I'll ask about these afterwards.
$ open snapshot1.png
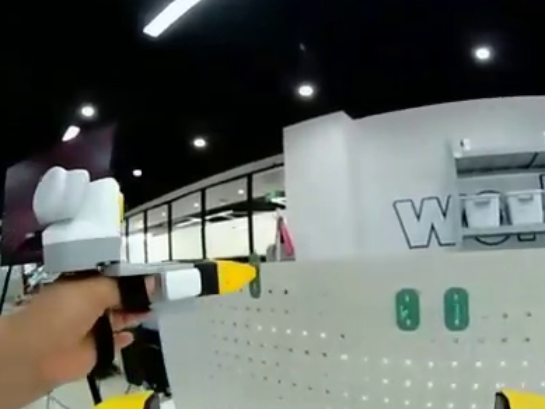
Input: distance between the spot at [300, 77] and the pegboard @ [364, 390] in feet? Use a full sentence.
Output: The 3D distance between the spot at [300, 77] and the pegboard @ [364, 390] comes to 10.6 ft.
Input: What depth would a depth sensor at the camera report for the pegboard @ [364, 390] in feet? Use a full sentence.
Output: From where the picture was taken, the pegboard @ [364, 390] is about 0.9 ft away.
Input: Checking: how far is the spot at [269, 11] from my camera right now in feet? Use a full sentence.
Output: The spot at [269, 11] sits 7.0 ft from the camera.
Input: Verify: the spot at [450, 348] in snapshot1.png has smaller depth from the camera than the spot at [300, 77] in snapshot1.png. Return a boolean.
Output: True
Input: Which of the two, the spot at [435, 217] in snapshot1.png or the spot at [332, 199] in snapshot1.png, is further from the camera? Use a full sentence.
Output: Of the pair the spot at [435, 217] in snapshot1.png and the spot at [332, 199] in snapshot1.png, the one farther out is the spot at [332, 199] in snapshot1.png.
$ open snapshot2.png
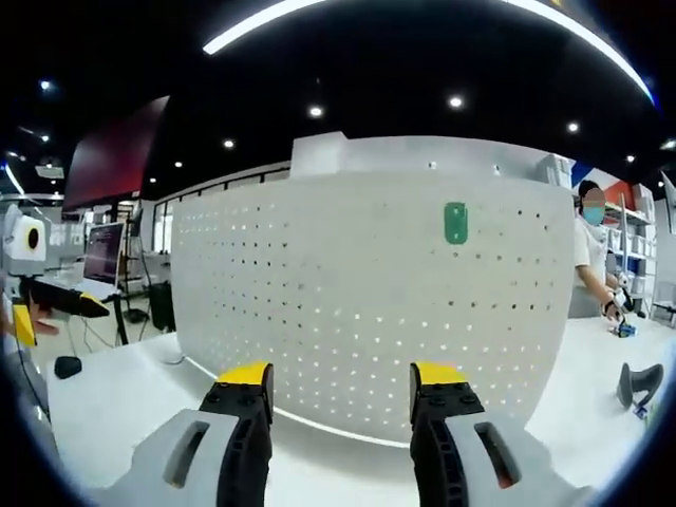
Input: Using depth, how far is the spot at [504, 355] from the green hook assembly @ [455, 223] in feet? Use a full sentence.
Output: A string stretched from the spot at [504, 355] to the green hook assembly @ [455, 223] would measure 0.5 ft.
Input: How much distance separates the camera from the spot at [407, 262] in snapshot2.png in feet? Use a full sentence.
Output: The spot at [407, 262] in snapshot2.png lies at roughly 0.8 ft from the camera.
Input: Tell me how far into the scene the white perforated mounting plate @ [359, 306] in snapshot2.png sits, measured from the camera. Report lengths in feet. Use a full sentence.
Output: In camera coordinates, the white perforated mounting plate @ [359, 306] in snapshot2.png has a depth of 0.8 ft.
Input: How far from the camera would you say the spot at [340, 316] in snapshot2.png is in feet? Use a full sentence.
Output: In camera coordinates, the spot at [340, 316] in snapshot2.png has a depth of 0.9 ft.
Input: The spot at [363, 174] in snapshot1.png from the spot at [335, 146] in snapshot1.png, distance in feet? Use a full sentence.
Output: The vector from the spot at [363, 174] in snapshot1.png to the spot at [335, 146] in snapshot1.png has a length of 1.3 ft.
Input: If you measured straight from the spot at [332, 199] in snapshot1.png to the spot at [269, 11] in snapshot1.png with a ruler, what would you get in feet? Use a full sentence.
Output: The estimated distance from the spot at [269, 11] in snapshot1.png to the spot at [332, 199] in snapshot1.png is 6.0 ft.
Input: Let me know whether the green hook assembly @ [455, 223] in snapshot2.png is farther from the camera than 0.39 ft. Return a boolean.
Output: True
